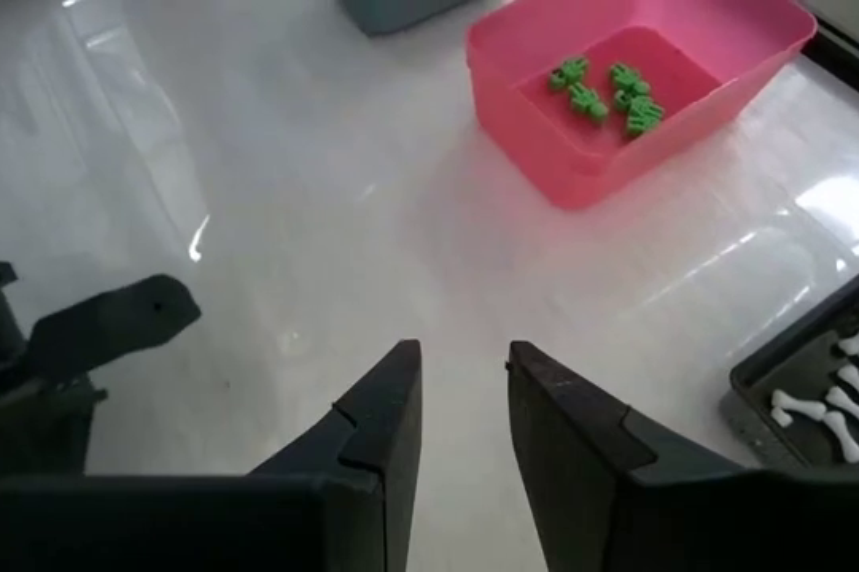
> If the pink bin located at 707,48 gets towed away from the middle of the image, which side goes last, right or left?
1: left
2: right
1
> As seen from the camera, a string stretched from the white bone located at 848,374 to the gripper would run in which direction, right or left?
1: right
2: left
2
